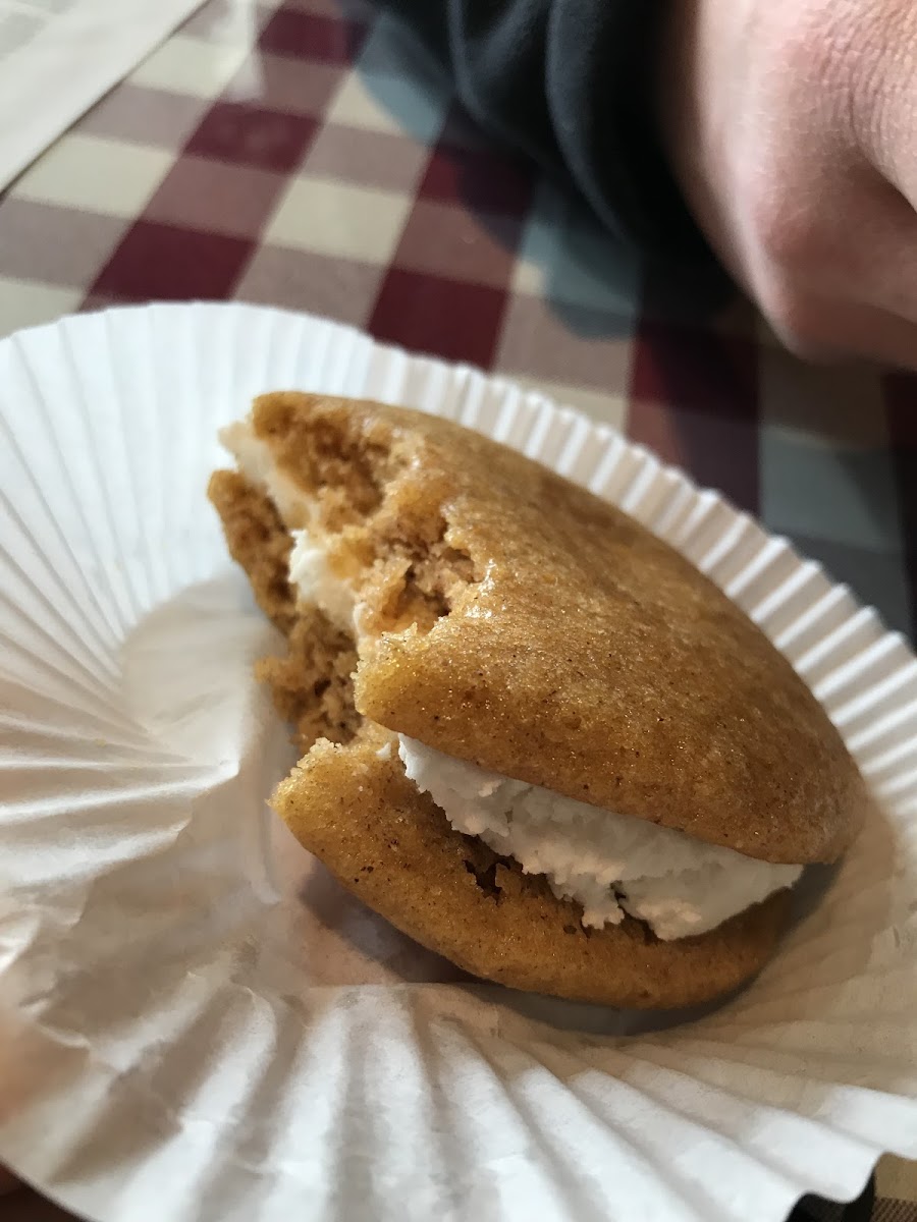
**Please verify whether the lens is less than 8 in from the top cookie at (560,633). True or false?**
True

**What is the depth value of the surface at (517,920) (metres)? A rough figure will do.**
It's 0.13 m away.

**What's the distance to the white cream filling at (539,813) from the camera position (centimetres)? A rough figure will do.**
Somewhere near 13 cm.

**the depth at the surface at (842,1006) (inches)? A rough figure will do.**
It's roughly 5 in from the lens.

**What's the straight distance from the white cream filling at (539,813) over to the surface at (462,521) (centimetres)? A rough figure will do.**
Roughly 3 cm in a straight line.

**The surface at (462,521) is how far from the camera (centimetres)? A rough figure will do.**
About 13 cm from the camera.

